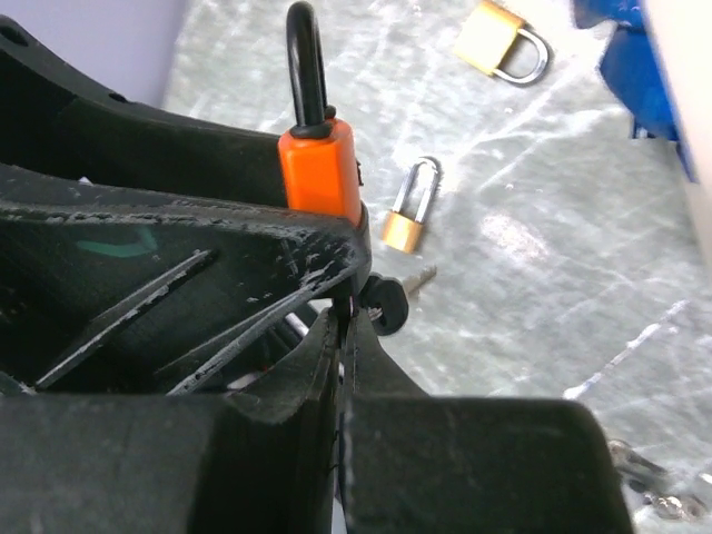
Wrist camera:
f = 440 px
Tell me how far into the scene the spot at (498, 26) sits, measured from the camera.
about 272mm
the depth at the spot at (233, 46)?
about 421mm
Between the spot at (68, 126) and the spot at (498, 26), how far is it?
about 248mm
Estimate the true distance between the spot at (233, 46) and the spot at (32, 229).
about 388mm
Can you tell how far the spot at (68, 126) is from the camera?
about 135mm
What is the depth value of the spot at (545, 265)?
about 297mm
